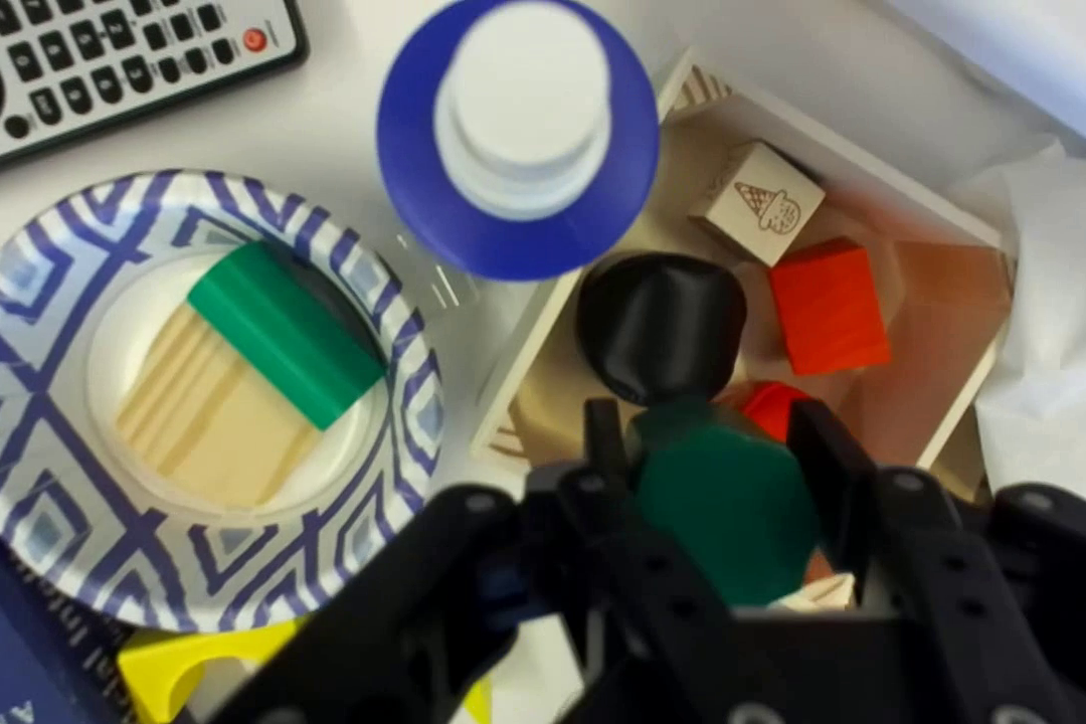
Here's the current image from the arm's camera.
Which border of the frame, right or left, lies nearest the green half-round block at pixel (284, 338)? left
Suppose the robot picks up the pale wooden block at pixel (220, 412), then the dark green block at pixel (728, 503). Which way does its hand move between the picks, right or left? right
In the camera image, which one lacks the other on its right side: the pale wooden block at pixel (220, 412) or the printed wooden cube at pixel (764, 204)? the printed wooden cube
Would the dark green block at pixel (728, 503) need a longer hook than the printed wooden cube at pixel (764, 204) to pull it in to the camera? no
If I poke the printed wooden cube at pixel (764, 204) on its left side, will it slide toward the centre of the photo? no
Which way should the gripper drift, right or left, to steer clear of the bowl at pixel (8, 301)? right
